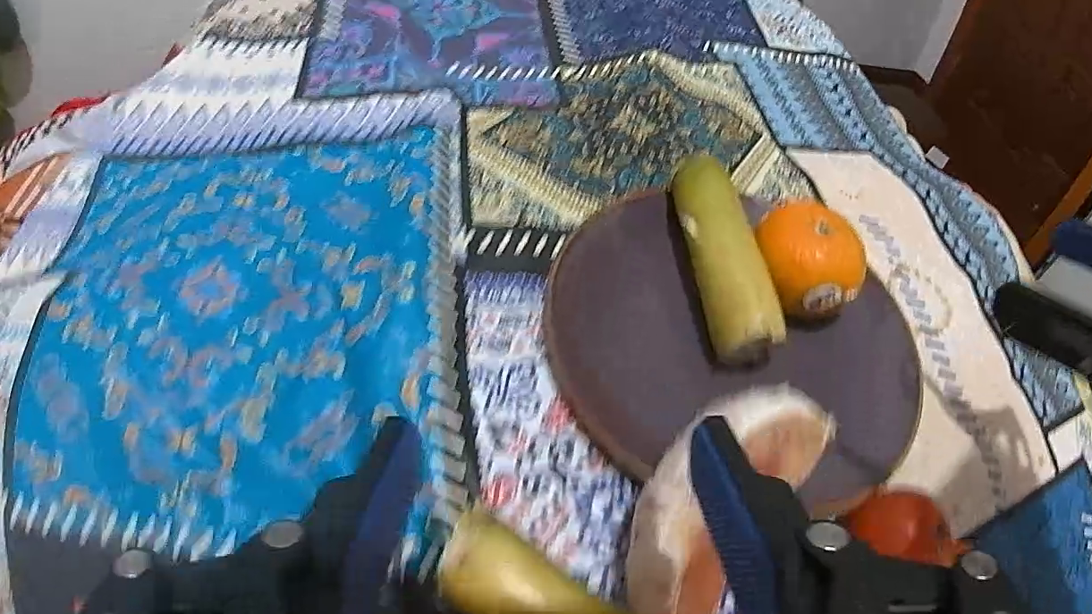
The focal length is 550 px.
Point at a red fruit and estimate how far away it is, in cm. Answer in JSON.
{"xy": [904, 525], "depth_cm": 16.3}
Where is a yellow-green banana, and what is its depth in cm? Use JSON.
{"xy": [725, 261], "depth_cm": 24.6}
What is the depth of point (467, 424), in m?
0.21
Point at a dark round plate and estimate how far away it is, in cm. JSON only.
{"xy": [629, 319], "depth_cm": 25.4}
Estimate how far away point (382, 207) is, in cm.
28.7
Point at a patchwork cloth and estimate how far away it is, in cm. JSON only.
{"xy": [216, 282], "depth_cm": 23.0}
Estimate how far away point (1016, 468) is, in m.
0.23
